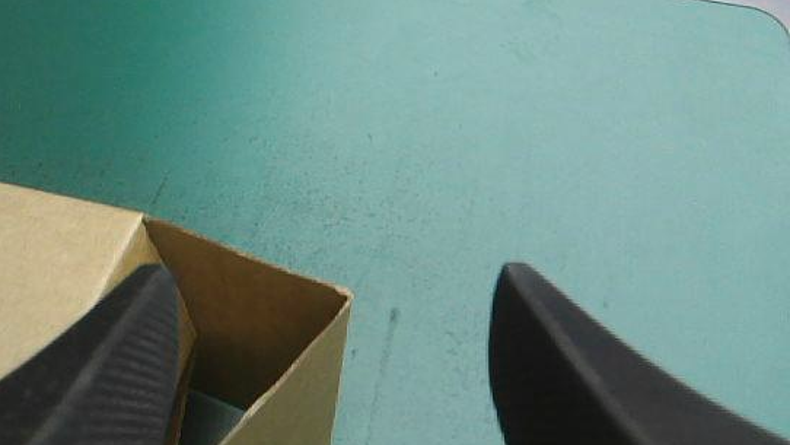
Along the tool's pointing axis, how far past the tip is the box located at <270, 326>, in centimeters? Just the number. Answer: 21.2
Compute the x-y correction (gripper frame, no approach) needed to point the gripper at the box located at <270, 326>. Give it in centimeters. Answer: left: 2.9, down: 15.8
